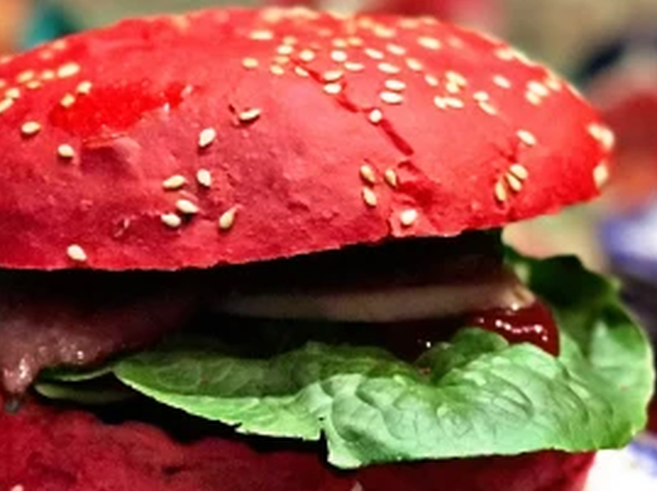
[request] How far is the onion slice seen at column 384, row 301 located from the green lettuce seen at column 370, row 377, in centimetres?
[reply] 2.0 cm
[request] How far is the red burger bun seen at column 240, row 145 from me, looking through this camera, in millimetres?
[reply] 458 mm
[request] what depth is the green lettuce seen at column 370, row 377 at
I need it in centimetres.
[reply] 45.4 cm
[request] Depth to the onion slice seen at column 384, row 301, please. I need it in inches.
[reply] 18.6 in
